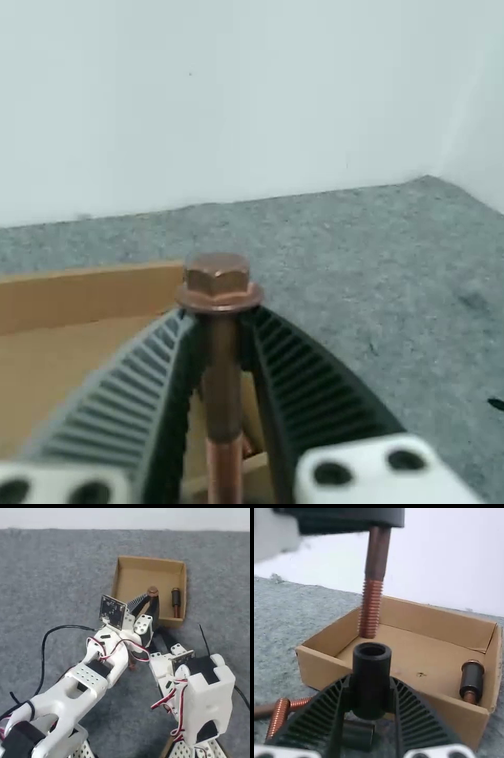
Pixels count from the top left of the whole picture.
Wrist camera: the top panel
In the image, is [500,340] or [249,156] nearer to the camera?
[500,340]

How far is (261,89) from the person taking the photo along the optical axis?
0.446 metres

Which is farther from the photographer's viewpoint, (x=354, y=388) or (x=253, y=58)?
(x=253, y=58)

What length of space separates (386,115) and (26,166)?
39.6 centimetres

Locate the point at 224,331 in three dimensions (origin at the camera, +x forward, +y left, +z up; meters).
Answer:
(0.116, 0.007, -0.019)

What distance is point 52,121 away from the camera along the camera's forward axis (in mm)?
360

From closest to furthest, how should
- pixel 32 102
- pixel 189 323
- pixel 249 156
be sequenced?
pixel 189 323
pixel 32 102
pixel 249 156

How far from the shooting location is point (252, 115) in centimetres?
45.6

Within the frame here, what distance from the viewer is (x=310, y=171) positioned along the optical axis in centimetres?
54.1

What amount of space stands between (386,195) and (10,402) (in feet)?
1.572

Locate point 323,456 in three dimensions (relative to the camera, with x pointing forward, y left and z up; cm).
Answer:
(7.4, -1.1, -3.2)

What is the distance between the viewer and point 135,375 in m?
0.096

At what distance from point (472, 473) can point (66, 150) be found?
35.7 centimetres

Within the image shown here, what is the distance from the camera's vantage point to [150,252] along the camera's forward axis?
39.2cm

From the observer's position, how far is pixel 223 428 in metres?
0.126

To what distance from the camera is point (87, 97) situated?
1.195 feet

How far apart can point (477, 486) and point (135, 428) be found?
0.809 feet
